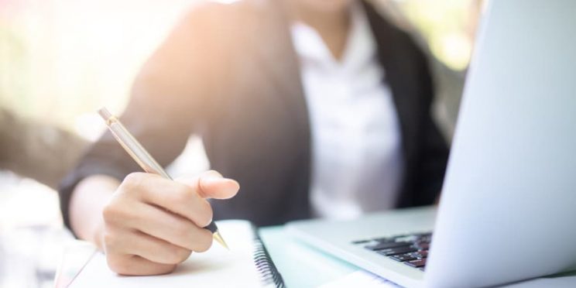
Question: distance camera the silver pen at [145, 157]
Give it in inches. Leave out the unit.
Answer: 18.1

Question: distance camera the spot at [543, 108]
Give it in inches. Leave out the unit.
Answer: 15.5

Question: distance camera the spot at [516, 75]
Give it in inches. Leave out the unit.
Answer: 14.9

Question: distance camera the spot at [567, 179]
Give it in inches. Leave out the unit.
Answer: 16.4

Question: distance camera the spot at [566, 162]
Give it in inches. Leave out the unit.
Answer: 16.2

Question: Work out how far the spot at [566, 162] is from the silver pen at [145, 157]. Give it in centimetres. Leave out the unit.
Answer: 27.8

